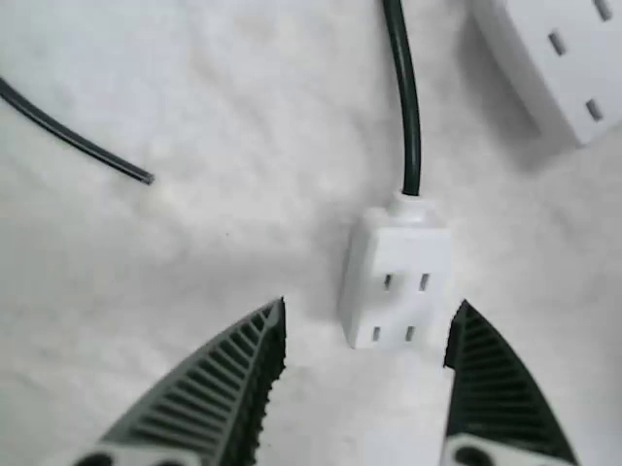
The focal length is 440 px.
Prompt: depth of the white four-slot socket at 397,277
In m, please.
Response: Around 0.14 m

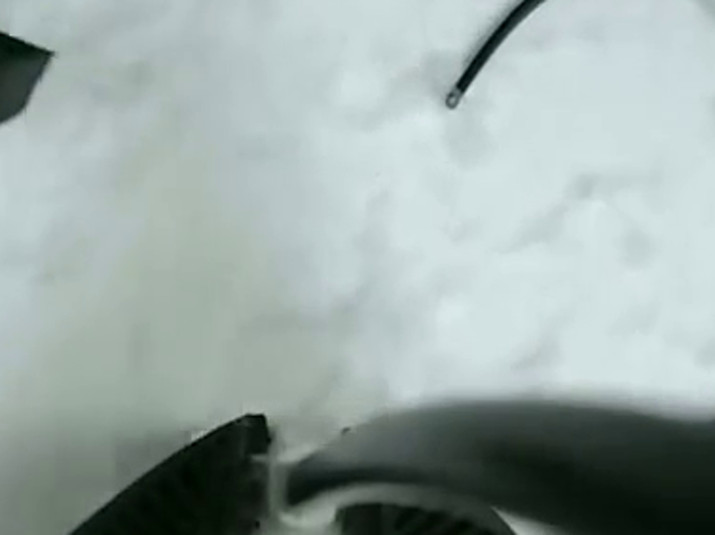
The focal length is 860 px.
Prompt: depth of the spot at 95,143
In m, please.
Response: Around 0.21 m

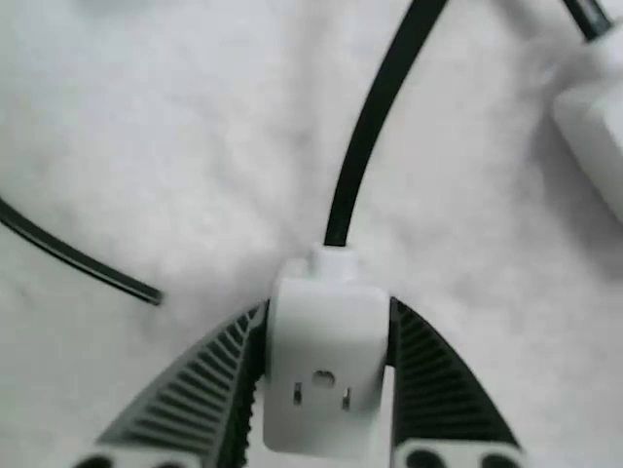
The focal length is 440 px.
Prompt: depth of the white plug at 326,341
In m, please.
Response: Around 0.10 m

